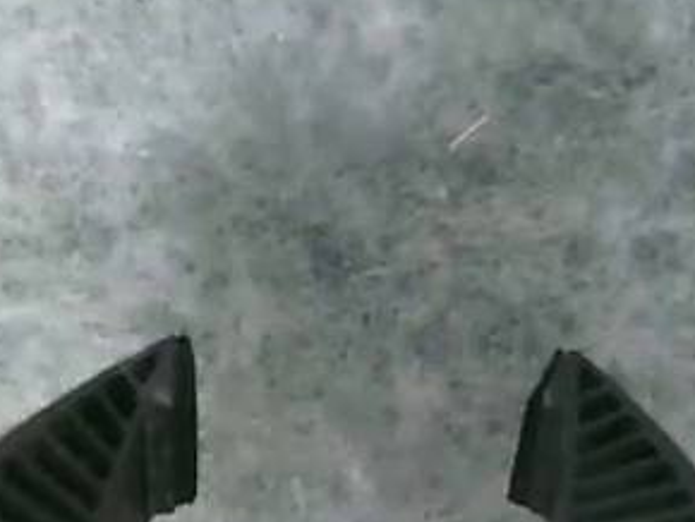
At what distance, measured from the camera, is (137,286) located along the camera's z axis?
13.3 cm

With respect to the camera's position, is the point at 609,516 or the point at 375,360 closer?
the point at 609,516

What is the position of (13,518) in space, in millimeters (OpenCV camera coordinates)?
(-29, 23, 95)

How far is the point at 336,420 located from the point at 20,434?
1.72 inches

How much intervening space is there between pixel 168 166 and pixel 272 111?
1.4cm

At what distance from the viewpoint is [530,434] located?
123 millimetres

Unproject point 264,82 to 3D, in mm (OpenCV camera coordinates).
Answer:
(-10, -22, 131)

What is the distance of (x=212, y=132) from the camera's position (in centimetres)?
13.1

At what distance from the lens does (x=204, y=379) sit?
0.13m

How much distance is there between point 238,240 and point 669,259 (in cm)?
5.2

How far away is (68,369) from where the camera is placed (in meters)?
0.13

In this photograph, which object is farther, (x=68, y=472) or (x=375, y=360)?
(x=375, y=360)

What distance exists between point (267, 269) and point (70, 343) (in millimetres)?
26

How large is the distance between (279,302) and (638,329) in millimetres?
44

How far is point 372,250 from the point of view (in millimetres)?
133

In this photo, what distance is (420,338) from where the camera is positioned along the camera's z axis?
0.440 feet

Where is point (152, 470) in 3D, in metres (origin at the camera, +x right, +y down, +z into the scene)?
(-0.020, 0.022, 0.113)

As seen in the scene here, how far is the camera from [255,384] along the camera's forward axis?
13.4cm

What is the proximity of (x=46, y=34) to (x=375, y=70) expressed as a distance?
4.1 cm

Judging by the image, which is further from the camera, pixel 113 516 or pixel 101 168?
pixel 101 168

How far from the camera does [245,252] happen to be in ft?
0.43
